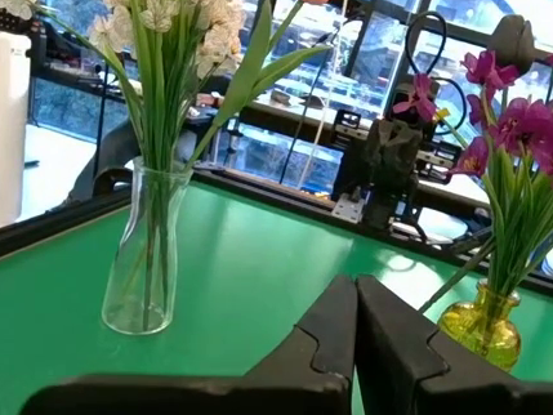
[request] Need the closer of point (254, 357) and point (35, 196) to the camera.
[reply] point (254, 357)
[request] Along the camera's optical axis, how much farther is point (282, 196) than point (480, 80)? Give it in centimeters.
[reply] 56.4 centimeters
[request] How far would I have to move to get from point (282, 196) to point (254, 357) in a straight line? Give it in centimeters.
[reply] 49.1 centimeters
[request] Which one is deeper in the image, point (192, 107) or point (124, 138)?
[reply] point (124, 138)
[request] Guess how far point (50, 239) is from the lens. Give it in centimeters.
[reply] 47.2 centimeters
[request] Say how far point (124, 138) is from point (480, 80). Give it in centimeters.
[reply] 246.7 centimeters
